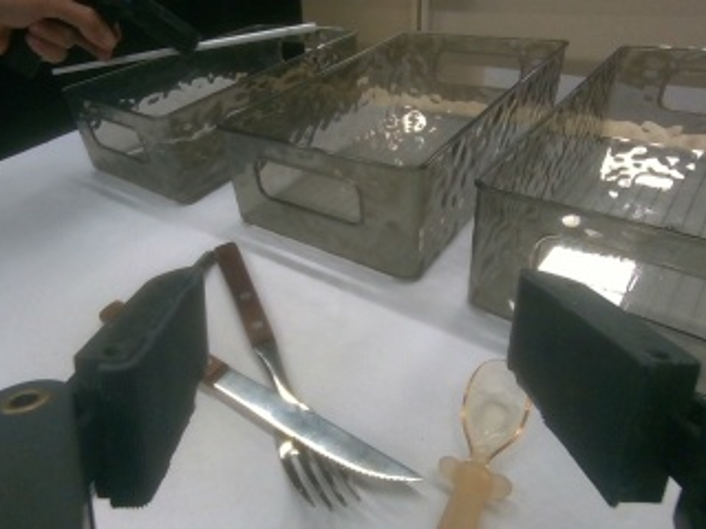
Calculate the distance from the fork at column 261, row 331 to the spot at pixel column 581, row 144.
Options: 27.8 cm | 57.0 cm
27.8 cm
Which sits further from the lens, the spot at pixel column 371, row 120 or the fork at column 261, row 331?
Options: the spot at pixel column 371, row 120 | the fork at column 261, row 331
the spot at pixel column 371, row 120
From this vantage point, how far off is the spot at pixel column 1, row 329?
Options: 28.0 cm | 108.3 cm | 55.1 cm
28.0 cm
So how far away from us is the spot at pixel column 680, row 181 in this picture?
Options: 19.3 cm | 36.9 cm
36.9 cm
